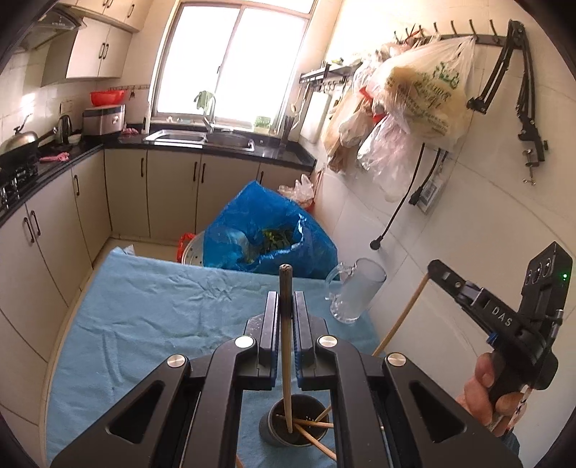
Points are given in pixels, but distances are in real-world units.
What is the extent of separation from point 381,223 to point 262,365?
0.725 m

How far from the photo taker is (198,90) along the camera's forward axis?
1.444 metres

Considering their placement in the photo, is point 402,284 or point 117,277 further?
point 402,284

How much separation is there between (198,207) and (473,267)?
1.465 m

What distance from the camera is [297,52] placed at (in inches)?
52.85

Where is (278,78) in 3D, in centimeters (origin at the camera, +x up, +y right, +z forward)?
(135.5, -6.2, 148.0)

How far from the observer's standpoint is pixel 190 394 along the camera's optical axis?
60 mm

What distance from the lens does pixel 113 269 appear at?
1.358 feet

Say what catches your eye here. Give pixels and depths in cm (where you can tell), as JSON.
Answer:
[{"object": "dark cup", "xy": [277, 430]}, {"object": "wooden chopstick", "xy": [286, 345]}, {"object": "pan", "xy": [21, 144]}, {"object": "blue cloth", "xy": [143, 323], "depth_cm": 34.8}, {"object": "clear glass mug", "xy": [354, 293]}, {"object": "sink", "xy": [194, 138], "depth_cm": 130.2}]

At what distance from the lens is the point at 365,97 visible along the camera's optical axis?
0.611 meters

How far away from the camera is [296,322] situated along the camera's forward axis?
93 millimetres

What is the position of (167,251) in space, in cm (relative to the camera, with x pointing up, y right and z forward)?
(-7.9, -86.5, 145.9)

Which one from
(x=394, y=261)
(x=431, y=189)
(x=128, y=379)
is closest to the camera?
(x=128, y=379)

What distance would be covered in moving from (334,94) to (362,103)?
58.6 cm

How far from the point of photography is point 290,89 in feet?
4.871

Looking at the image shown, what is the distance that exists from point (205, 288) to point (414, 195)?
0.593 m

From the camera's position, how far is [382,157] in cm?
57.1

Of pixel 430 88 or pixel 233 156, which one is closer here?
pixel 430 88
